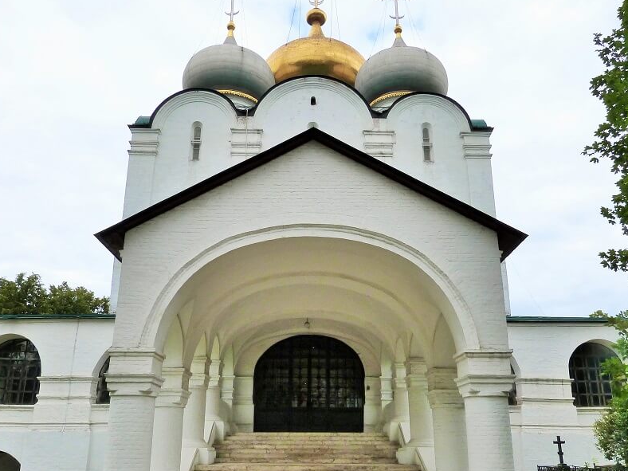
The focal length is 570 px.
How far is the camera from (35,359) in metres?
15.9

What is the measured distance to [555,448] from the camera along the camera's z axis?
47.9 ft

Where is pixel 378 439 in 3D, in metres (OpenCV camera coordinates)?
(1.62, 5.07, 14.10)

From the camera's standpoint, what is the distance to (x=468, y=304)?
28.1ft

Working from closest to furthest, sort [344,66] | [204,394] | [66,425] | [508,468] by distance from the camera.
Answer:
1. [508,468]
2. [204,394]
3. [66,425]
4. [344,66]

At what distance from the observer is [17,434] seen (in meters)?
14.9

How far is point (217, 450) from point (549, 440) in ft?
27.9

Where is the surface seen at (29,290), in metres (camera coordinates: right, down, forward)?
(-14.30, 2.76, 28.92)

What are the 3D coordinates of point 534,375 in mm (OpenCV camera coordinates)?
(5892, 3748, 15120)

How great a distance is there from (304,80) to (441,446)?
1244cm

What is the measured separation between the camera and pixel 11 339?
15798 mm

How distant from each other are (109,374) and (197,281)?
1.94 meters

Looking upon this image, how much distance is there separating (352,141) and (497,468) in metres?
11.5

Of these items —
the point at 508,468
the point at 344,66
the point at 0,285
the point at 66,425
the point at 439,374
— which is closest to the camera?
the point at 508,468

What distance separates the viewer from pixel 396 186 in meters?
9.10

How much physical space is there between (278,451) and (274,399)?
11.4ft

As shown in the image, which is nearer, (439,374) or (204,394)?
(439,374)

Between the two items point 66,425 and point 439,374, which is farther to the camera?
point 66,425

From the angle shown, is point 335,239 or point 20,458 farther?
point 20,458

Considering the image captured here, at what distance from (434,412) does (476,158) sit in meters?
9.80

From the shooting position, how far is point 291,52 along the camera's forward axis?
2304 centimetres

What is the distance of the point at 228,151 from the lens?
17602 mm

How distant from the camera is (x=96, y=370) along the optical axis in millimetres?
15250
